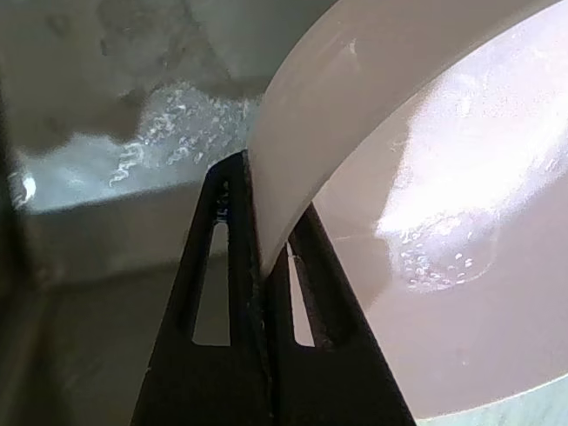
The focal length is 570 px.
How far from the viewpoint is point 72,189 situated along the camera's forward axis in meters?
0.372

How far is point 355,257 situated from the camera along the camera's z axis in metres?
0.169

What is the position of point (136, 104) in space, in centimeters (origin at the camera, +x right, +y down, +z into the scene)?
(-10.3, -7.6, 38.3)

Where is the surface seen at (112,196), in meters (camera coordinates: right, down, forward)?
(-0.120, -0.012, 0.382)

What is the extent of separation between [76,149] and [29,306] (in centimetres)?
11.1

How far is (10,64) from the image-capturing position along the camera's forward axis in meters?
0.349

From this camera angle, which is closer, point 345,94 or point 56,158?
point 345,94

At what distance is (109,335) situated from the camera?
30.0cm

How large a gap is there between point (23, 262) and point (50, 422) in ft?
0.560

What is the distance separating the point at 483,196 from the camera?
0.173 m

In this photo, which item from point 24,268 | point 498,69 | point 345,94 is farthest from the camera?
point 24,268

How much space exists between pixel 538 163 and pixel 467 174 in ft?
0.061

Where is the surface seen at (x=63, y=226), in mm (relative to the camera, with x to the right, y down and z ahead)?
(-151, 9, 371)

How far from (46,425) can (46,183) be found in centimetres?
19.4

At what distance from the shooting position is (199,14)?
15.46 inches

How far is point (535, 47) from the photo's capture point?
0.148 meters

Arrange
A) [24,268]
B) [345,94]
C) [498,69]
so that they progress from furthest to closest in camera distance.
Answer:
[24,268], [498,69], [345,94]

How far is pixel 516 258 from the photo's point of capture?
0.172 m

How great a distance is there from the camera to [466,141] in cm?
16.4

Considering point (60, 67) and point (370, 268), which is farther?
point (60, 67)

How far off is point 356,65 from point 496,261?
0.329 feet

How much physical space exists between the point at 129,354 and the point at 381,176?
0.568 ft

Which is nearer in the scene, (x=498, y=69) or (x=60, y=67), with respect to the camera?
(x=498, y=69)
